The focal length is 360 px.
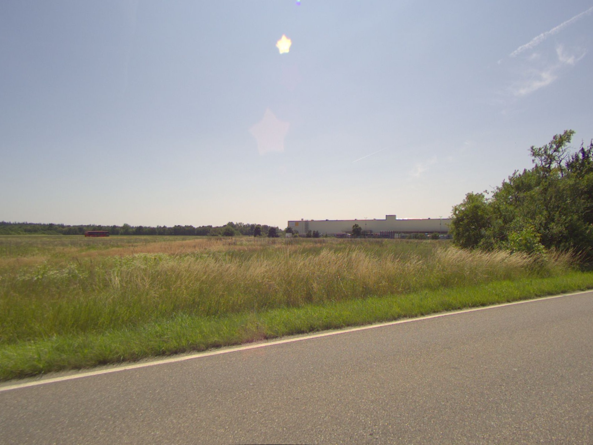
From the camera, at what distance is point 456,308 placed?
25.3 feet

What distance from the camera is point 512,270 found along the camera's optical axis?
44.4ft

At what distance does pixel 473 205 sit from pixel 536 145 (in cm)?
470

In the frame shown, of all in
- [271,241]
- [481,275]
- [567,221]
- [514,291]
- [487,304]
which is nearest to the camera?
[487,304]

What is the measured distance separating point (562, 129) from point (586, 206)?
469cm

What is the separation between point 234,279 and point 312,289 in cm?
197

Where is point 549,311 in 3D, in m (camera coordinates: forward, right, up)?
(7.29, 4.84, -1.65)

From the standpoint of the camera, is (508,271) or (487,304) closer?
(487,304)

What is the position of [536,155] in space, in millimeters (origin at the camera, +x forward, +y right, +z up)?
(21951, 13815, 3698)

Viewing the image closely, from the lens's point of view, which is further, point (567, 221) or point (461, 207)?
point (461, 207)

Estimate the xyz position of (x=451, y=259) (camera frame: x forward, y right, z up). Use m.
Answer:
(11.44, 4.73, -1.07)

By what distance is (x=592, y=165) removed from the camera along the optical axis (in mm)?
20298

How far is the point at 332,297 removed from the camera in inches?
343

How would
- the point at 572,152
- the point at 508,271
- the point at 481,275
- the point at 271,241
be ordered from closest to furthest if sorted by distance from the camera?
the point at 481,275 < the point at 508,271 < the point at 572,152 < the point at 271,241

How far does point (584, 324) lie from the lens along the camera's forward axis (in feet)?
20.7

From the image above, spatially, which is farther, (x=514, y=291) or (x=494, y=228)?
(x=494, y=228)

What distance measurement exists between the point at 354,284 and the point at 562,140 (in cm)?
1814

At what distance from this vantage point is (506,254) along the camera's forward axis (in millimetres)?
13233

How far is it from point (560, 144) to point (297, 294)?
2278 cm

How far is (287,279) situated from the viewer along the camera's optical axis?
825cm

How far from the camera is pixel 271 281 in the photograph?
8352mm

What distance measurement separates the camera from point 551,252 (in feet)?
58.7

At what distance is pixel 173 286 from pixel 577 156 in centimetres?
2294
